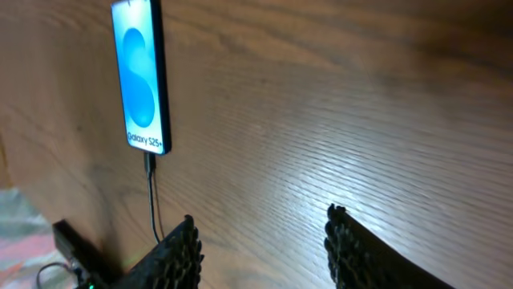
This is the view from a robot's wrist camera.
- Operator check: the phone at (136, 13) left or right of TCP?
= left
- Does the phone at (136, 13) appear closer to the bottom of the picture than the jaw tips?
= no
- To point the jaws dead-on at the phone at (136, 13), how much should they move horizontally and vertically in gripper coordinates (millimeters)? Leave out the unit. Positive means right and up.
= -115, 82
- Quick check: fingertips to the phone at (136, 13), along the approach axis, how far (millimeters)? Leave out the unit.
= 207
